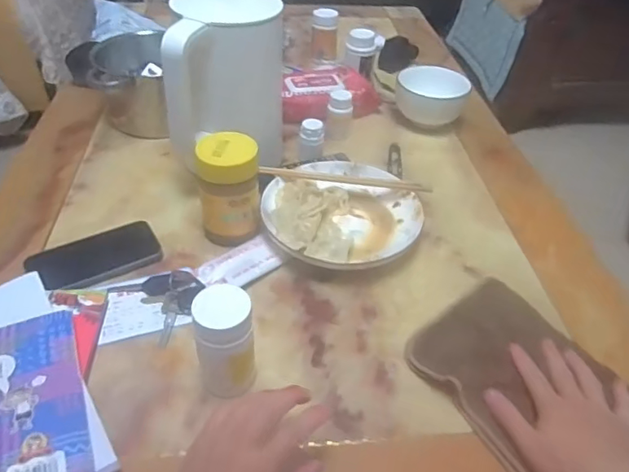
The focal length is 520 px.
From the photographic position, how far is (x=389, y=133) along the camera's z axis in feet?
2.894

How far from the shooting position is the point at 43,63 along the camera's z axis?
4.816 ft

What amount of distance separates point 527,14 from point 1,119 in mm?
1597

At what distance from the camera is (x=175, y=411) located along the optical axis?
1.600 ft

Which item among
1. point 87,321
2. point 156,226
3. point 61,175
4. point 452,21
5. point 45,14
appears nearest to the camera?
point 87,321

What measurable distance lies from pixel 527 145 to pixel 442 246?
126.1 centimetres

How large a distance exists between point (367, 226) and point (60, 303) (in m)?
0.367

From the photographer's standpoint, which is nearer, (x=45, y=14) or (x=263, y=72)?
(x=263, y=72)

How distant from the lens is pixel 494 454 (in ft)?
1.502

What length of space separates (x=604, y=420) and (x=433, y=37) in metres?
0.910

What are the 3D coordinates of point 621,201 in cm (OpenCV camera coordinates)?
(91.5, -10.3, 156.5)

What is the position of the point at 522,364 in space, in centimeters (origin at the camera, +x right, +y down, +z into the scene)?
(20.7, 12.8, 52.1)

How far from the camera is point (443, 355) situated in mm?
537

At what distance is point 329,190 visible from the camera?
0.690 metres

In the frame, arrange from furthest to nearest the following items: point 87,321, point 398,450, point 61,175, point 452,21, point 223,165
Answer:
point 452,21, point 61,175, point 223,165, point 87,321, point 398,450

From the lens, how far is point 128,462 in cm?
44.8

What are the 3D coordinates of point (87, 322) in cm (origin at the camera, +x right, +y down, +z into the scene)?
(-23.1, 8.8, 53.5)

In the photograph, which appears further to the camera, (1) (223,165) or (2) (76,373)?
(1) (223,165)

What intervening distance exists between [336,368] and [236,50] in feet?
1.294

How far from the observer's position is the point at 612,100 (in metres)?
1.801

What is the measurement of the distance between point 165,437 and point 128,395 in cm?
5.6

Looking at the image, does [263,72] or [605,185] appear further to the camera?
[605,185]

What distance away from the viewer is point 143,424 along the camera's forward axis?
1.552 feet
